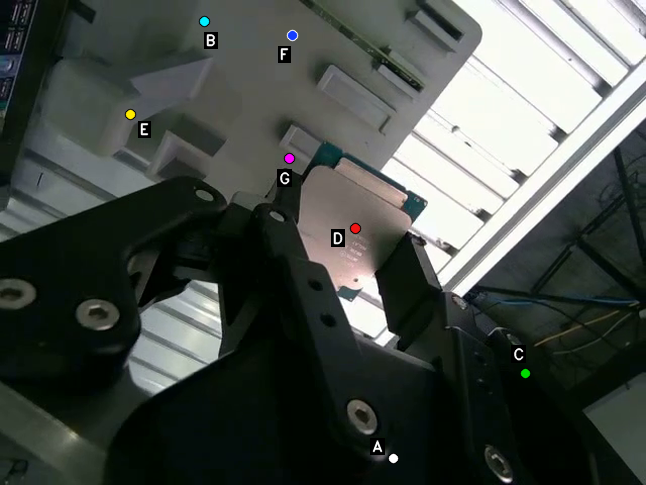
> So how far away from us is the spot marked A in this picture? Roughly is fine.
64 millimetres
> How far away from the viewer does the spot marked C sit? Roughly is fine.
99 millimetres
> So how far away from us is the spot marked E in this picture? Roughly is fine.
157 millimetres
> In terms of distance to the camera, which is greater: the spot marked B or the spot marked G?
the spot marked G
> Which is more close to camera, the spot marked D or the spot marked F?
the spot marked D
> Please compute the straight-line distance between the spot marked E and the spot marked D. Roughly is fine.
100 millimetres
